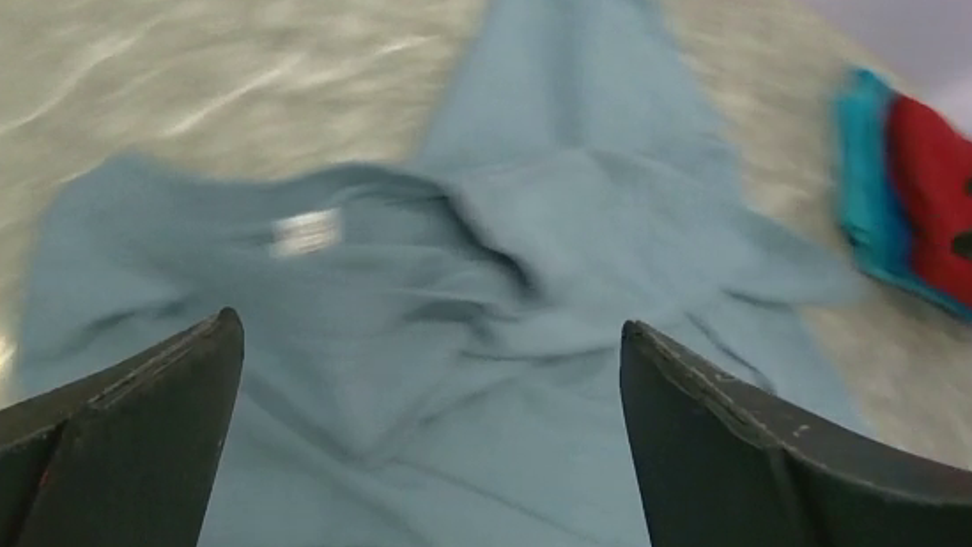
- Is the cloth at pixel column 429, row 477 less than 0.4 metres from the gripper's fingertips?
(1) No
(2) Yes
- 2
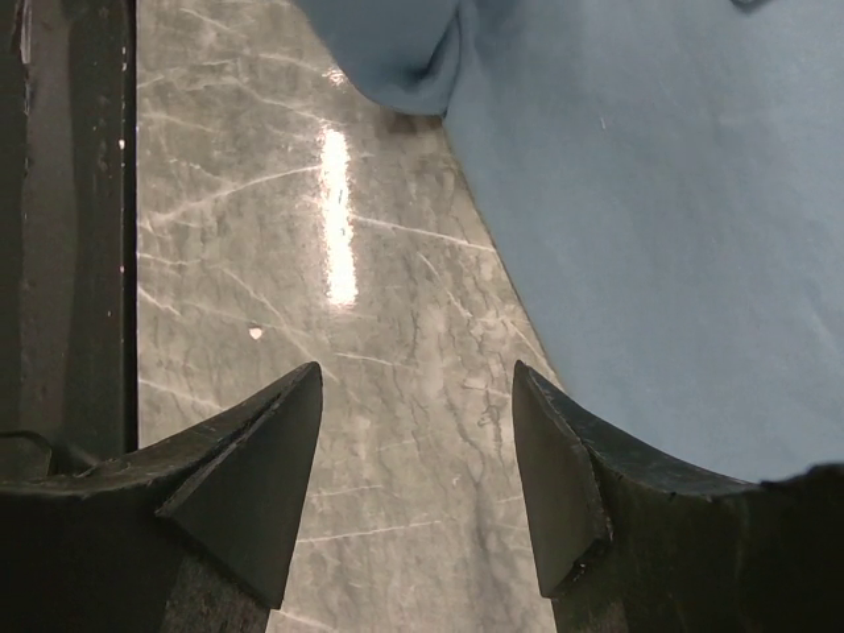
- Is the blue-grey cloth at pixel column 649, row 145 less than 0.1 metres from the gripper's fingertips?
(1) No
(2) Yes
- 1
